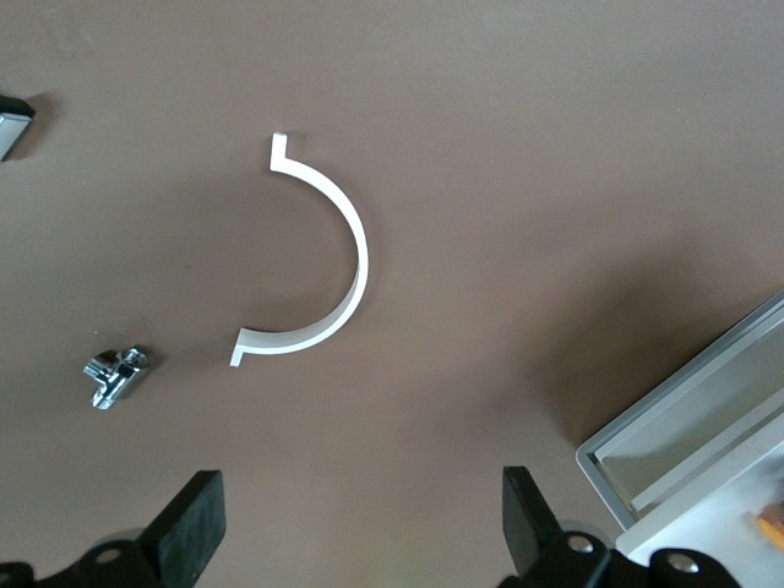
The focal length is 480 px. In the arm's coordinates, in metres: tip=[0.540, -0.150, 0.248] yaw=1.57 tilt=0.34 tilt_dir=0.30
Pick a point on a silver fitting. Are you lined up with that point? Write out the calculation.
Silver fitting: at (115, 373)
Where the gripper would land: (351, 254)
Offset right in the image: about -0.202 m
Offset up in the image: about -0.086 m
Image right, in the arm's axes = (cos(yaw), sin(yaw)) = (cos(1.57), sin(1.57)) = (0.001, 1.000)
Image up, in the arm's axes = (-sin(yaw), cos(yaw)) = (-1.000, 0.001)
Move = offset right * image right + offset up * image up = -0.202 * (0.001, 1.000) + (-0.086) * (-1.000, 0.001) = (0.086, -0.202) m
New position = tip + move = (0.540, -0.150) + (0.086, -0.202) = (0.626, -0.352) m
Length of the move = sqrt(0.086^2 + (-0.202)^2) = 0.220 m
Lined up (within 0.02 m)? 0.220 >= 0.02, so no
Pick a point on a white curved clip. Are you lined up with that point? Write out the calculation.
White curved clip: at (251, 342)
Where the gripper would land: (351, 254)
Offset right in the image: about -0.088 m
Offset up in the image: about -0.067 m
Image right, in the arm's axes = (cos(yaw), sin(yaw)) = (cos(1.57), sin(1.57)) = (0.001, 1.000)
Image up, in the arm's axes = (-sin(yaw), cos(yaw)) = (-1.000, 0.001)
Move = offset right * image right + offset up * image up = -0.088 * (0.001, 1.000) + (-0.067) * (-1.000, 0.001) = (0.067, -0.088) m
New position = tip + move = (0.540, -0.150) + (0.067, -0.088) = (0.607, -0.238) m
Length of the move = sqrt(0.067^2 + (-0.088)^2) = 0.111 m
Lined up (within 0.02 m)? 0.111 >= 0.02, so no
